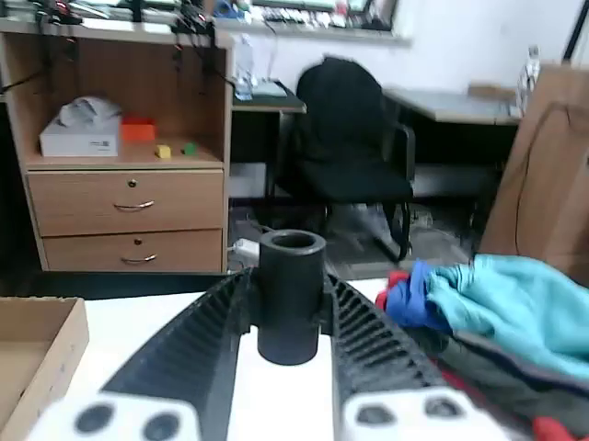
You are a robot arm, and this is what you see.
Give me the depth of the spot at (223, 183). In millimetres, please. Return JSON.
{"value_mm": 1241}

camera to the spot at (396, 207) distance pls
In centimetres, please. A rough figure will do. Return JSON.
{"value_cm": 235}

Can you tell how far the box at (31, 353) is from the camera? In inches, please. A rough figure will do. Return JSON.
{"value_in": 15}

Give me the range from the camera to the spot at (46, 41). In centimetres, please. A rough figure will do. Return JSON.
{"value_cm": 102}

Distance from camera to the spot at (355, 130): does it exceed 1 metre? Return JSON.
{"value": true}

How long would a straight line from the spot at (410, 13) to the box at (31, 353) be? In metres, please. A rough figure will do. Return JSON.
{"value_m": 2.28}

